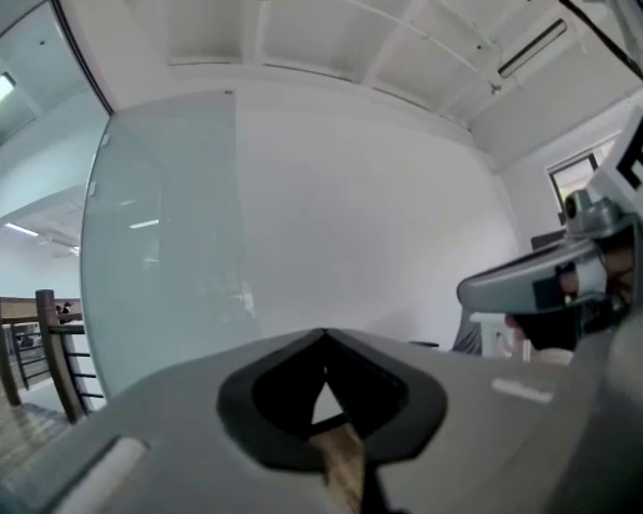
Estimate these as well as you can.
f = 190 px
Point x=345, y=167 closer than 200 cm to the lens?
(A) No
(B) Yes
(B) Yes
In three-dimensional space, how far apart are the door at x=165, y=246 and point x=144, y=198?
(A) 84.0 cm
(B) 45.5 cm
(C) 13.3 cm
(D) 24.6 cm
(D) 24.6 cm
If I'm looking through this camera, how far away is the door at x=165, y=246?
(A) 86.0 cm
(B) 61.1 cm
(C) 43.4 cm
(B) 61.1 cm
Report the depth value at point x=144, y=198.
(A) 30.4 cm
(B) 15.7 cm
(C) 58.8 cm
(C) 58.8 cm
Tell me which of point x=337, y=222 and point x=482, y=160 is more distant from the lens.
(A) point x=337, y=222
(B) point x=482, y=160
(B) point x=482, y=160
